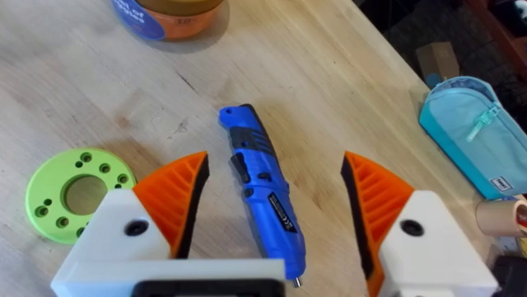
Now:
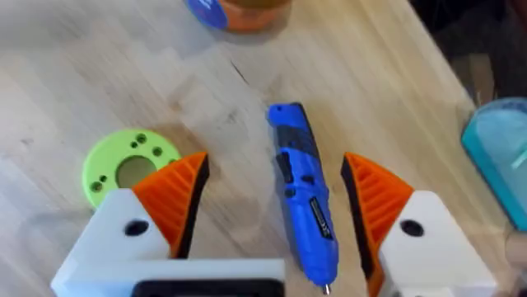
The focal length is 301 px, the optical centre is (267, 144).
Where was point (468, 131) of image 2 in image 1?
[423, 112]
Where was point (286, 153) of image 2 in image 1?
[240, 154]
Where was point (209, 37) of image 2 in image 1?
[150, 50]
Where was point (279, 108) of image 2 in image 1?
[228, 111]
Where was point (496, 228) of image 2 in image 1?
[464, 200]
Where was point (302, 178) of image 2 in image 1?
[259, 176]
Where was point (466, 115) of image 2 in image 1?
[421, 98]
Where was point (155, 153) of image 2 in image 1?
[103, 170]
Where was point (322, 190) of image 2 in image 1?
[281, 186]
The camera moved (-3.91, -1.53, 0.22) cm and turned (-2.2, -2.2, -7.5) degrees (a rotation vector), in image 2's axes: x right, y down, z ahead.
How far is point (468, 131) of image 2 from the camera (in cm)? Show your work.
Same point in image 1: (423, 112)
Lens distortion: small
Without the rotation = (423, 112) rotated by (2.2, 2.2, 7.5) degrees = (442, 121)
Shift in x = 442 − 468 = -26 px
Pixels from centre = 442 − 267 = 175 px
Depth = (focal length × move right − pixels from centre × move ahead) / shift = (301 × (-3.91) − 175 × 0.22) / (-26) = (-1176.91 − 38.5) / (-26) = -1215.41 / (-26) = 46.7 cm
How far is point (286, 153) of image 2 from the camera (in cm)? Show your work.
Same point in image 1: (240, 154)
Lens distortion: small
Without the rotation = (240, 154) rotated by (2.2, 2.2, 7.5) degrees = (251, 140)
Shift in x = 251 − 286 = -35 px
Pixels from centre = 251 − 267 = -16 px
Depth = (focal length × move right − pixels from centre × move ahead) / shift = (301 × (-3.91) − (-16) × 0.22) / (-35) = (-1176.91 − (-3.52)) / (-35) = -1173.39 / (-35) = 33.5 cm
